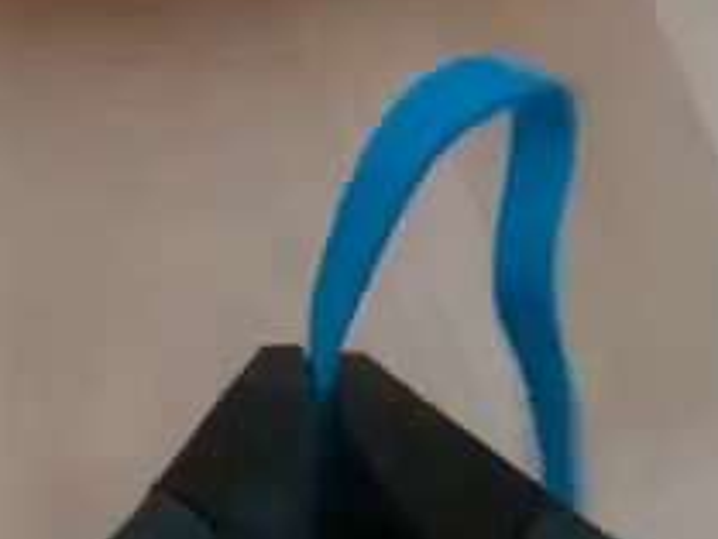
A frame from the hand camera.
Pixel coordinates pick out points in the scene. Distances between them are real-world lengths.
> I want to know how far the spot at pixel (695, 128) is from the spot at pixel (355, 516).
15.9 cm
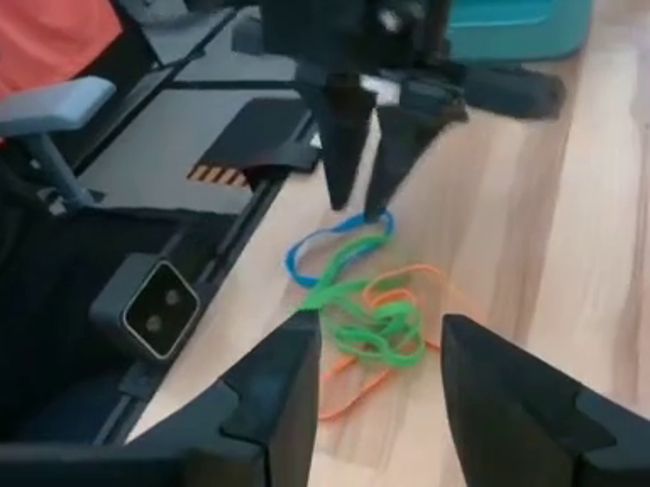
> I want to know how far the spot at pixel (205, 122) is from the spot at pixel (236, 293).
182.8 cm
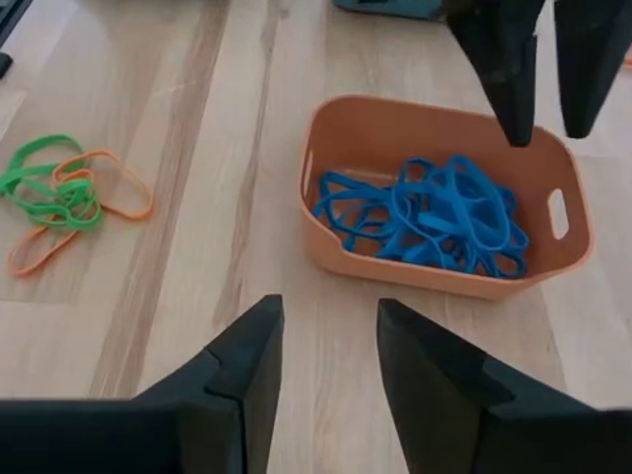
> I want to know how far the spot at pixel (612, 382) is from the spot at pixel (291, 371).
18.1 cm
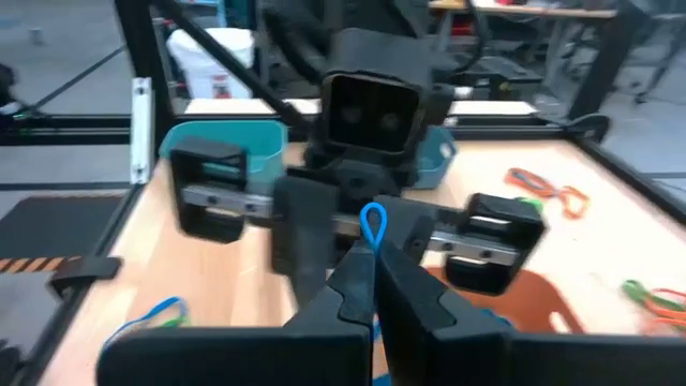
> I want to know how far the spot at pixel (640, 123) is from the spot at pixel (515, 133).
325.2 cm
